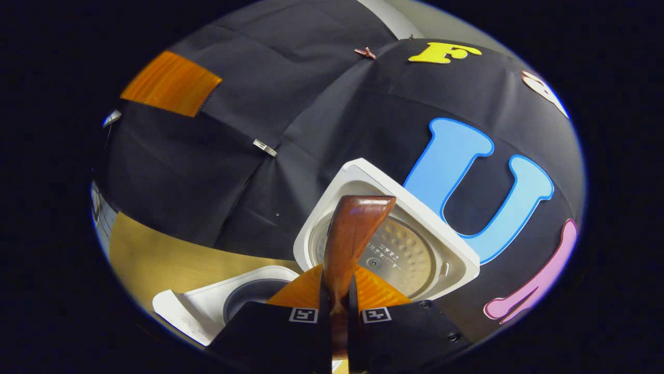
[INFO] nearer item, the spot at pixel (319, 287) vs the spot at pixel (246, 97): spot at pixel (319, 287)
[INFO] the spot at pixel (410, 189) observed depth (m): 0.311
[INFO] the spot at pixel (378, 131) camera range (m): 0.336
[INFO] the spot at pixel (315, 108) camera range (m): 0.404
